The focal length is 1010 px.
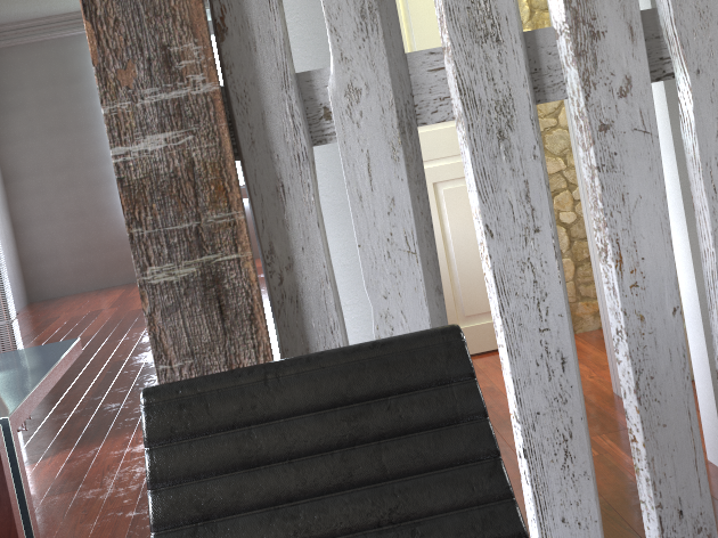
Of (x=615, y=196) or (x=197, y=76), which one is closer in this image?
(x=197, y=76)

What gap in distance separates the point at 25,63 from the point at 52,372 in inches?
321

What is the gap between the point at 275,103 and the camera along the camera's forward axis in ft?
5.10

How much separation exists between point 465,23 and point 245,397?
2.29ft

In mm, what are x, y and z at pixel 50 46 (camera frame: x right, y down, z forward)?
(-3351, -2421, 10832)

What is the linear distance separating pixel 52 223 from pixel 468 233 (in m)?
7.11

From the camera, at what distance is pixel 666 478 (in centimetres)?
170

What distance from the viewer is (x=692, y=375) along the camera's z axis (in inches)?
165

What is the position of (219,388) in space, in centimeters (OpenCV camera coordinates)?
(-17, 15, 127)

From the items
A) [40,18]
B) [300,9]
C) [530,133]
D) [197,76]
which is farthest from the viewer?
[40,18]

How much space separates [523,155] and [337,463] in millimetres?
609

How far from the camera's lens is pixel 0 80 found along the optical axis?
10832 millimetres

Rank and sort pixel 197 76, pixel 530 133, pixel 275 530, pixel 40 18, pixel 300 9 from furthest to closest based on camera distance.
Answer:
pixel 40 18, pixel 300 9, pixel 530 133, pixel 197 76, pixel 275 530

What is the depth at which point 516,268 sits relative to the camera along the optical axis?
1630 millimetres

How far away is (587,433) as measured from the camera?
168 cm

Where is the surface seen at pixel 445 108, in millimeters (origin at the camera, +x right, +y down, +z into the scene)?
(138, -257, 1604)

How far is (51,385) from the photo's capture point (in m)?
3.47

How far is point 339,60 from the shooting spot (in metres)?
1.56

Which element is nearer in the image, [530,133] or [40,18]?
[530,133]

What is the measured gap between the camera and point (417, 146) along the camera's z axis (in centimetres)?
160

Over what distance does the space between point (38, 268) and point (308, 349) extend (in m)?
10.1

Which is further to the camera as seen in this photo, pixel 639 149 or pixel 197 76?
pixel 639 149

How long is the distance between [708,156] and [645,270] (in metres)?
0.21
